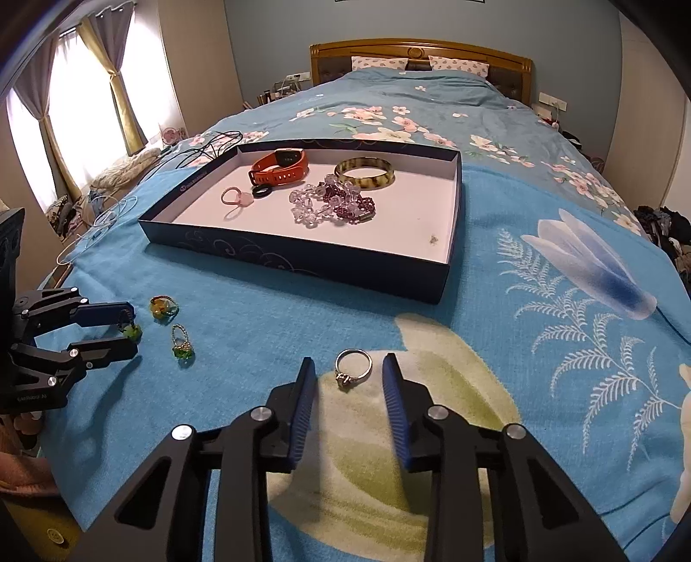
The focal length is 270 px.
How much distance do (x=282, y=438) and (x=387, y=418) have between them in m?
0.058

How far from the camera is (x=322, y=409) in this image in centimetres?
11.8

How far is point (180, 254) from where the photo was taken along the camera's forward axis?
209 mm

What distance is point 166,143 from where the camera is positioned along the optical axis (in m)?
1.753

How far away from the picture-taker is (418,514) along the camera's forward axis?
0.081 metres

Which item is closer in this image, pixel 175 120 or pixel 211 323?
pixel 211 323

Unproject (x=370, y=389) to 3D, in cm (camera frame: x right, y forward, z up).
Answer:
(1.1, 12.2, -4.3)

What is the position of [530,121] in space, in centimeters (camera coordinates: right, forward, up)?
(86.8, 81.4, 84.1)

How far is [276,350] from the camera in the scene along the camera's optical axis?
14.1cm

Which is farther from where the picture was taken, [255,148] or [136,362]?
[255,148]

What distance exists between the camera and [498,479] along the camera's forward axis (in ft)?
0.183

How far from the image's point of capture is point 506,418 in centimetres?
10.2

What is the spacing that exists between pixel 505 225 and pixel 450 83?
1.721 meters

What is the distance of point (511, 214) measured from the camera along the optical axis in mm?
200

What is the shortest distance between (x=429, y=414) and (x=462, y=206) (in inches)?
7.71

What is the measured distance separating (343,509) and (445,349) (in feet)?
0.308

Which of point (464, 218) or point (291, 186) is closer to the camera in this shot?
point (464, 218)
